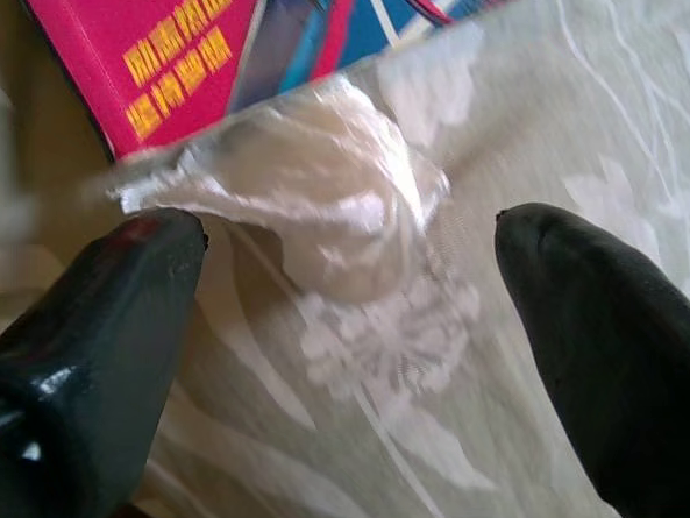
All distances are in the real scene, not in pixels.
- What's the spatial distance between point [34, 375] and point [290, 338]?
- 8.5 cm
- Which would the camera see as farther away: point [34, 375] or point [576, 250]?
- point [576, 250]
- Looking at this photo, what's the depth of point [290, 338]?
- 13.5 cm
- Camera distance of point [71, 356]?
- 5.7 cm
